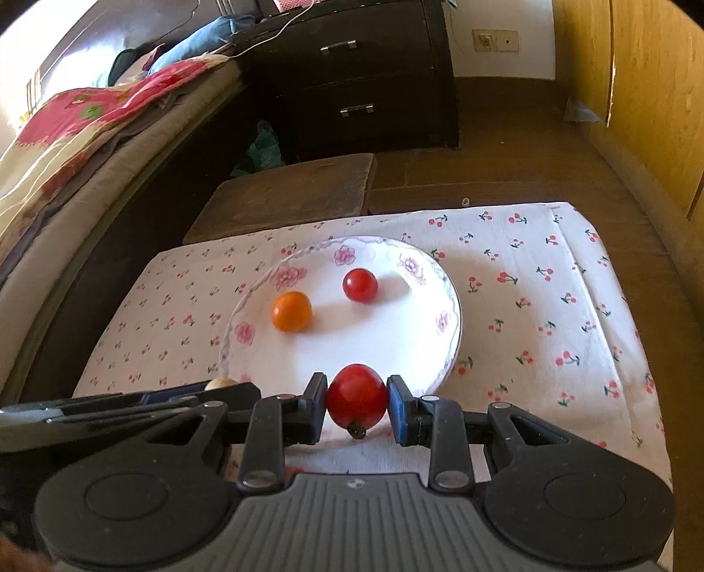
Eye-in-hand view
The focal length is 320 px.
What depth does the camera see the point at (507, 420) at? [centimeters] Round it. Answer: about 8 centimeters
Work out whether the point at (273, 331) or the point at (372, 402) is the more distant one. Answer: the point at (273, 331)
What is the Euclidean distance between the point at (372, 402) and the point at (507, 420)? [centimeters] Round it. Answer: about 6 centimeters
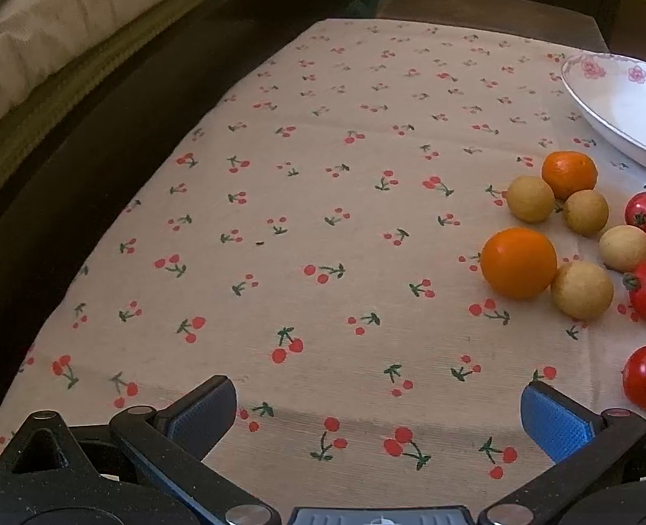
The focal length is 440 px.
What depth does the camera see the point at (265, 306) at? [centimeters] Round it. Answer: about 21 centimeters
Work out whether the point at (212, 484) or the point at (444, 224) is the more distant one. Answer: the point at (444, 224)
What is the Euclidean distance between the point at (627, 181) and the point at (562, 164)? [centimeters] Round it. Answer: about 8 centimeters
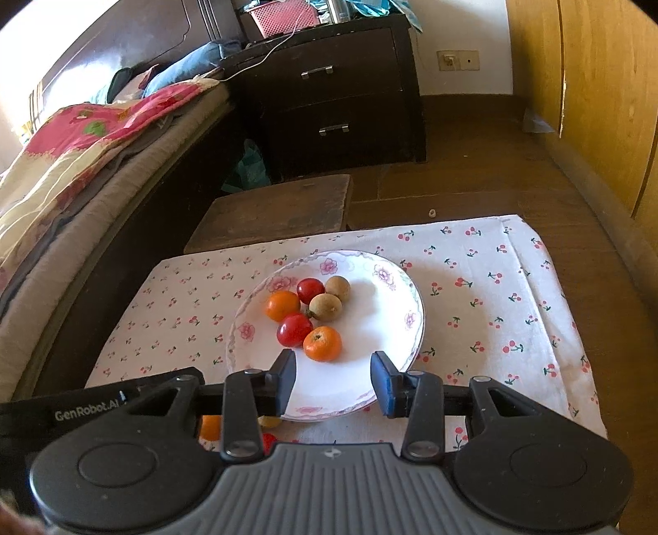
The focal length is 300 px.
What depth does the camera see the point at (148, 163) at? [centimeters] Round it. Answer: about 53 centimeters
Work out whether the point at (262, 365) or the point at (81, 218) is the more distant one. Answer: the point at (81, 218)
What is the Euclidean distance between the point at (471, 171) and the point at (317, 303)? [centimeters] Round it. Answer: about 81 centimeters
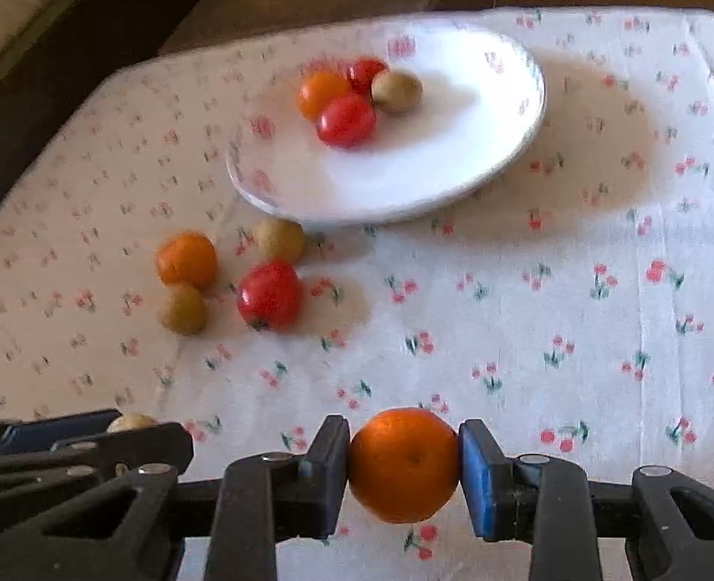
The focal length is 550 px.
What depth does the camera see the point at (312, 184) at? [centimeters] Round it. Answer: about 32 centimeters
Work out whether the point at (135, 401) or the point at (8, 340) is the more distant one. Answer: the point at (8, 340)
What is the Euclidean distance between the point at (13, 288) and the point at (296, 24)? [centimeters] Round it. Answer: about 33 centimeters
